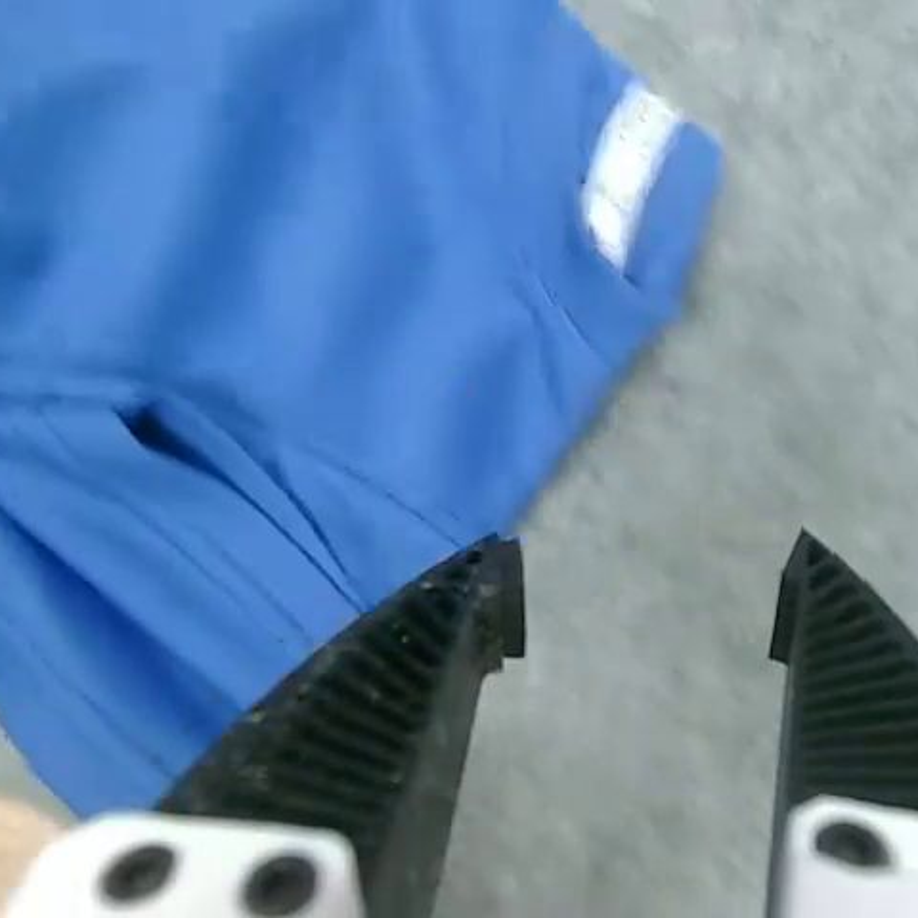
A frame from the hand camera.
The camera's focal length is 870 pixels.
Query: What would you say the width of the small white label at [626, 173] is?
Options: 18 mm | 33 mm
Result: 18 mm
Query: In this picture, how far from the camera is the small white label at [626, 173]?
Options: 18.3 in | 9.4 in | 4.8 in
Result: 9.4 in
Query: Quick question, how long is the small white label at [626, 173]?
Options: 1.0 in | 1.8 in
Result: 1.8 in
